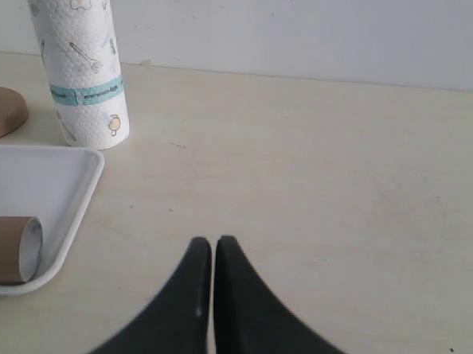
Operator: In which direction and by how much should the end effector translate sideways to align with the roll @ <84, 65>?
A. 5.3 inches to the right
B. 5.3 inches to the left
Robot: B. 5.3 inches to the left
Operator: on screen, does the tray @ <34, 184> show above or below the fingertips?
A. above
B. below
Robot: A. above
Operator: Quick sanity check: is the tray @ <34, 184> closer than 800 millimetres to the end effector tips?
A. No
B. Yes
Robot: B. Yes
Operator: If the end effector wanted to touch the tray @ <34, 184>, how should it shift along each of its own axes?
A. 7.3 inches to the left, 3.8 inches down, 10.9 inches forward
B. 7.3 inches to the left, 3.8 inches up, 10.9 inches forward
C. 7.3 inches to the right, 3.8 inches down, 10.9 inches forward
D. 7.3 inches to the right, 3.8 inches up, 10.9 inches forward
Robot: A. 7.3 inches to the left, 3.8 inches down, 10.9 inches forward
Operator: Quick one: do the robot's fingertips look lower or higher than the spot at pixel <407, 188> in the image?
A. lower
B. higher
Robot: A. lower
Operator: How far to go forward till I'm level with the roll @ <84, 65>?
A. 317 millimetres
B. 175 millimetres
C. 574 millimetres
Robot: A. 317 millimetres
